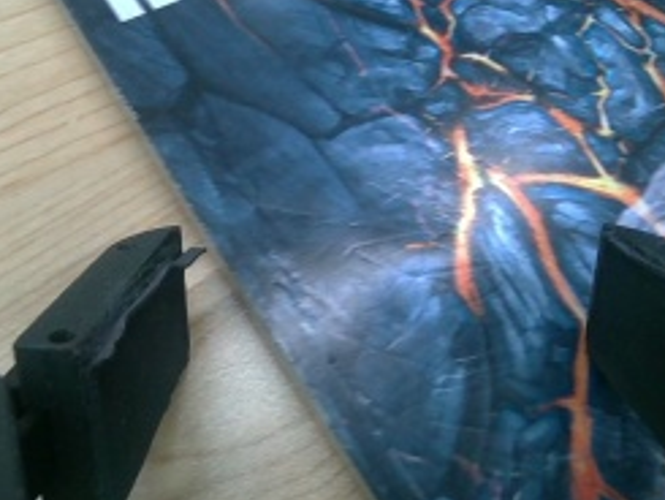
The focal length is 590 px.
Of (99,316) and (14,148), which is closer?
(99,316)

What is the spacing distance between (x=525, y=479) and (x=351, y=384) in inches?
1.21

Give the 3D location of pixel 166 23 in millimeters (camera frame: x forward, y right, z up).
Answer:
(126, -36, 50)

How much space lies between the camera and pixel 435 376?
3.90 inches

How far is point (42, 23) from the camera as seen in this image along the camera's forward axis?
0.13 metres

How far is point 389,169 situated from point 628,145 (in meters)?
0.05

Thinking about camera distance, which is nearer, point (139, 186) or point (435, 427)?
point (435, 427)

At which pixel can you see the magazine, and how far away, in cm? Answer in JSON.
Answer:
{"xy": [430, 110], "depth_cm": 12.3}

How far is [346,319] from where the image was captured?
0.334 ft

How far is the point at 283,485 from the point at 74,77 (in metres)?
0.10

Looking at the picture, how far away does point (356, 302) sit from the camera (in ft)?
0.34

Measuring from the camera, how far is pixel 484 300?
10.6 cm

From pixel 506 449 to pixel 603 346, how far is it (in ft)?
0.07

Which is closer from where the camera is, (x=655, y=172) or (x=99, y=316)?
(x=99, y=316)

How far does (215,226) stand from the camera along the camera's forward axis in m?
0.11

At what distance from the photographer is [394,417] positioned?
96 millimetres

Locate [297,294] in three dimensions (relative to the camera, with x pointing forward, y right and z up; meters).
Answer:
(0.103, -0.006, -0.008)

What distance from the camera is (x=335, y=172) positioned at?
0.373 feet
